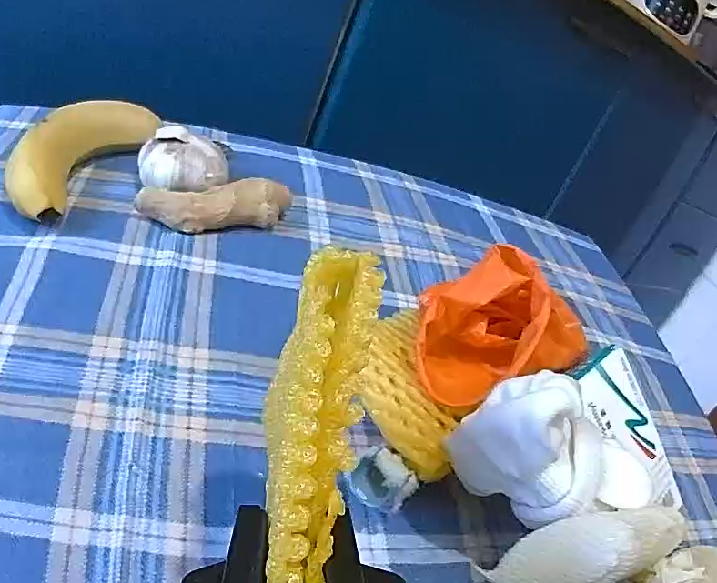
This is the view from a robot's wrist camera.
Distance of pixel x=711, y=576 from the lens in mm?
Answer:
170
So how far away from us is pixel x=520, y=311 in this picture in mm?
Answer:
225
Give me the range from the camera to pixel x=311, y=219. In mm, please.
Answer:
351
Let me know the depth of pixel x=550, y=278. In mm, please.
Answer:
415
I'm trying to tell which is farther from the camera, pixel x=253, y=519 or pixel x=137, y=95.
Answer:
pixel x=137, y=95
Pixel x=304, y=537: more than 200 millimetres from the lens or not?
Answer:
No.
